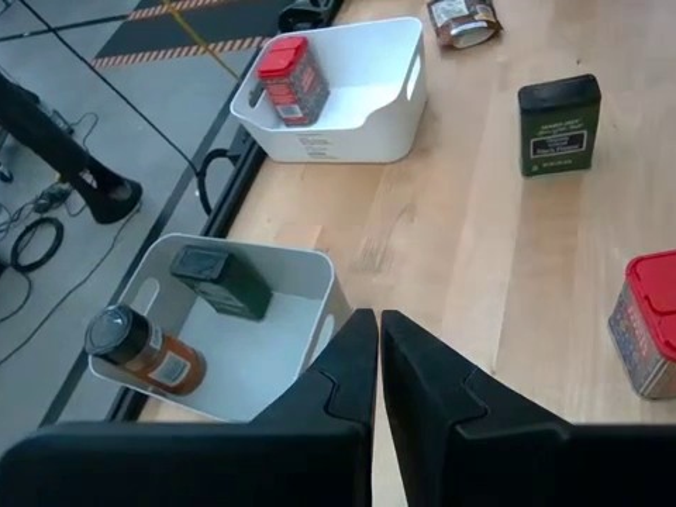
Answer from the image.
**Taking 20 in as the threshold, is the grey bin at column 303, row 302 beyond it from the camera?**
nope

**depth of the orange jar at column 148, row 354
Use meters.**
0.36 m

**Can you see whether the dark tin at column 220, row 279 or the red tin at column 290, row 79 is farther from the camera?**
the red tin

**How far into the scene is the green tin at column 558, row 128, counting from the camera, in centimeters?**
37 cm

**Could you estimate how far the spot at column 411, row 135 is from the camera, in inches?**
19 in

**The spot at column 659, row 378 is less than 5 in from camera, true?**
nope

